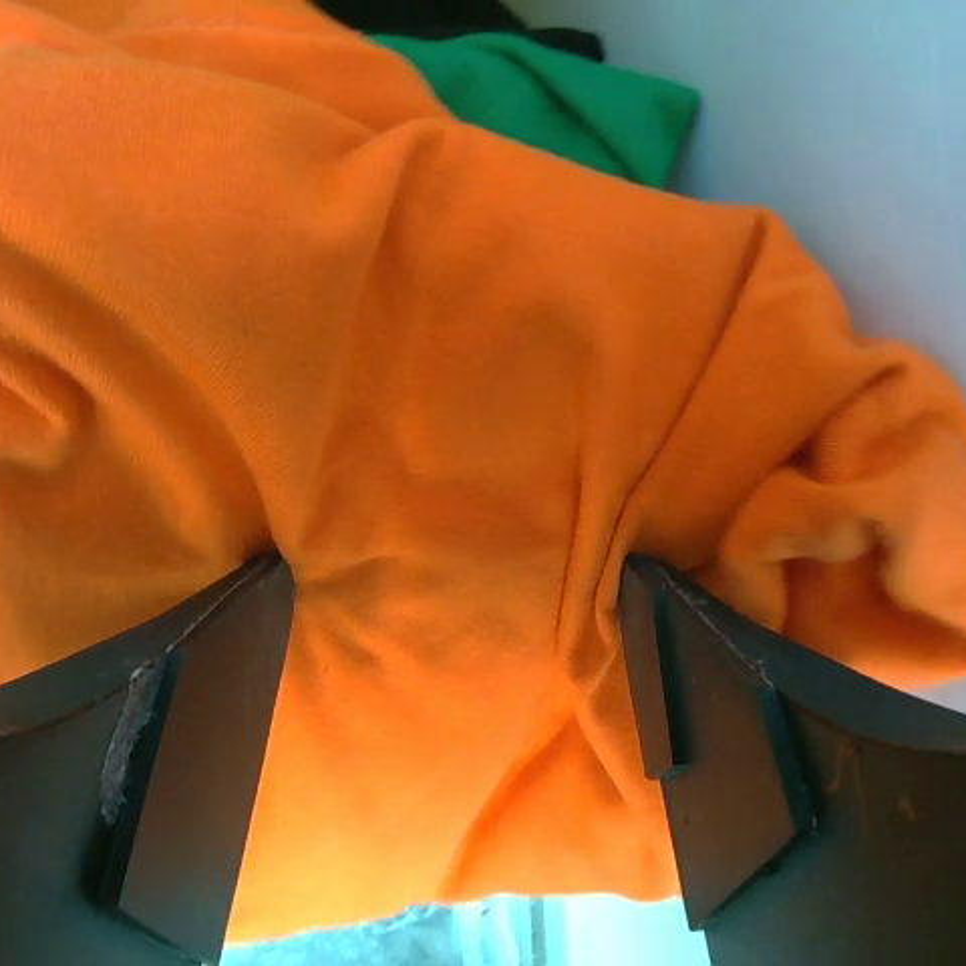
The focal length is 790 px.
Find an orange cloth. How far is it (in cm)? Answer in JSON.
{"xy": [188, 292], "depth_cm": 11.7}
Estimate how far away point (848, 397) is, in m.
0.125
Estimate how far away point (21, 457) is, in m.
0.123
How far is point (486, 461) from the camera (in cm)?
13.4
